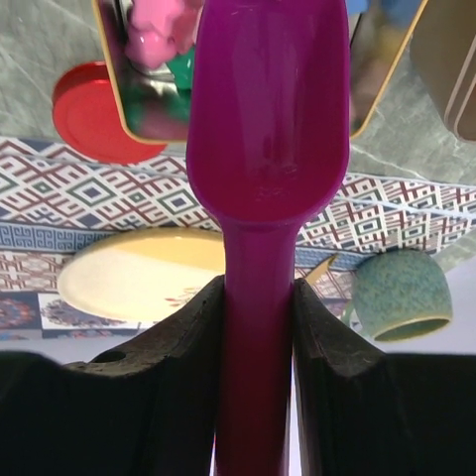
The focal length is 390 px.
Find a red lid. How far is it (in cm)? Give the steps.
Location: (85, 116)
Opposite edges: (63, 74), (129, 162)
Size in the image = √((129 − 63)² + (162 − 74)²) = 110 px
Actual size ≈ 5.8 cm
Distance = focal length × actual size / size in the image = 390 × 5.8 / 110 = 20.6 cm
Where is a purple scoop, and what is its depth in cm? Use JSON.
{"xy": [269, 143], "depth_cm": 11.8}
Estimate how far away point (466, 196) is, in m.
0.366
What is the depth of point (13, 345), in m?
0.517
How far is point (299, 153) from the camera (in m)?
0.118
